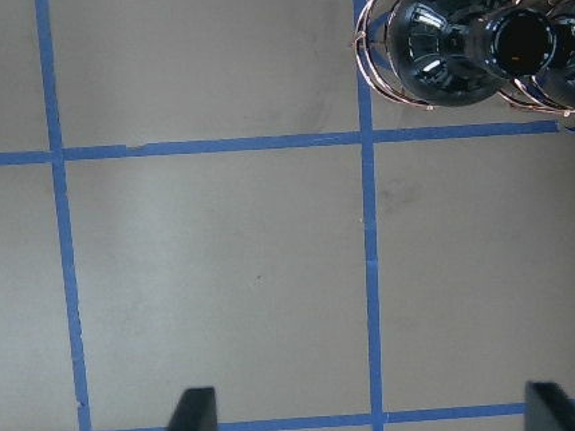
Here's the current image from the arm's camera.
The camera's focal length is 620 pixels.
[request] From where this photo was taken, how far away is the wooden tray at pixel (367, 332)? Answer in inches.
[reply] Not in the image.
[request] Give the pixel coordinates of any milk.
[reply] No milk in view.
